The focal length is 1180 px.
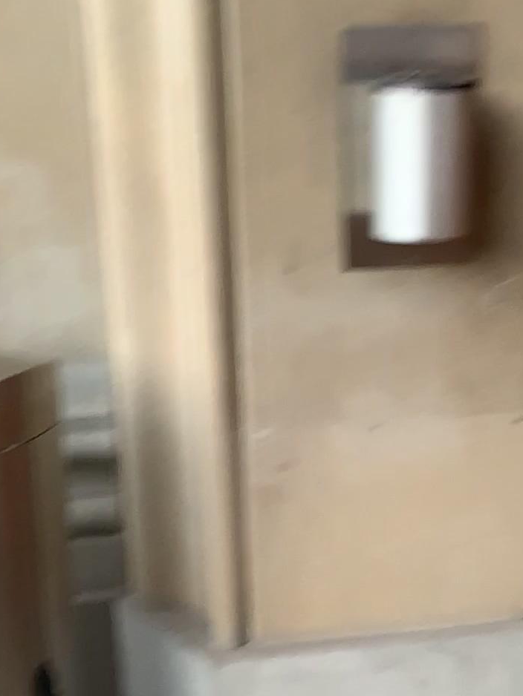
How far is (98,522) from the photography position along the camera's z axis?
84.2 inches

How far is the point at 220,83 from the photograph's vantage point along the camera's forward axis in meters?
1.70

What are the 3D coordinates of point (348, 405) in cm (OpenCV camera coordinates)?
(14, 9, 186)

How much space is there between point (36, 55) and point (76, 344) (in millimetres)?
502

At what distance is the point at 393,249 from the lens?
5.83 feet

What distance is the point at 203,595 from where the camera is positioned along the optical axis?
197 centimetres

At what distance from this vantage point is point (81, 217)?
6.89ft

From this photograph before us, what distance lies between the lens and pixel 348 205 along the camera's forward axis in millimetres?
1728

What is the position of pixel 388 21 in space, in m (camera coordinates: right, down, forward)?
(0.18, -0.47, 1.71)

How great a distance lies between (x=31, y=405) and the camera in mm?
1677

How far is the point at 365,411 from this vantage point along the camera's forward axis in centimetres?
187

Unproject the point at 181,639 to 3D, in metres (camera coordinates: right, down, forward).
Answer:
(-0.14, 0.50, 2.03)

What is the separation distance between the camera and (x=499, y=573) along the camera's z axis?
1974 mm

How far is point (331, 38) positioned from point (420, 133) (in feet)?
0.72
